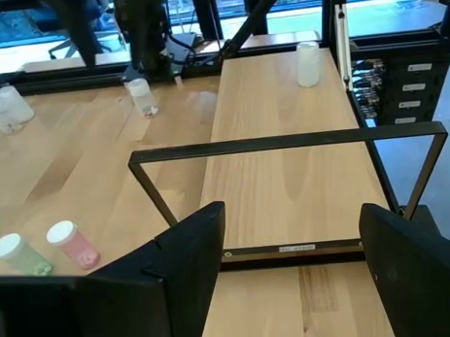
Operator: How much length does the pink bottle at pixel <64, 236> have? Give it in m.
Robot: 0.064
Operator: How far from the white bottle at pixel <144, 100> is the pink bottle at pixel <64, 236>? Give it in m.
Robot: 0.303
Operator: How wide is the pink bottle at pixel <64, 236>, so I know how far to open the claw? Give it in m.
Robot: 0.026
